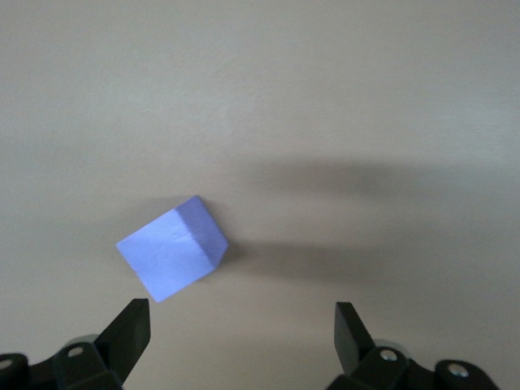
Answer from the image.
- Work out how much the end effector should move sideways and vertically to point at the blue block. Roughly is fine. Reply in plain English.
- The sideways and vertical offset from the gripper's axis to the blue block is 54 millimetres left and 17 millimetres up.
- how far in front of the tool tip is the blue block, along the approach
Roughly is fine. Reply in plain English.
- Depth-wise, along the approach, the blue block lies in front of the fingers by 86 millimetres.
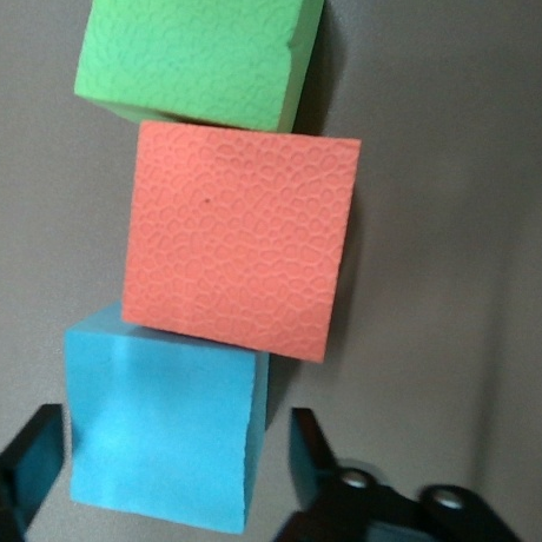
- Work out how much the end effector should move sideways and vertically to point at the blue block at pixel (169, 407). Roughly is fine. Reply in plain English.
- The sideways and vertical offset from the gripper's axis to the blue block at pixel (169, 407) is 0 millimetres left and 22 millimetres up.
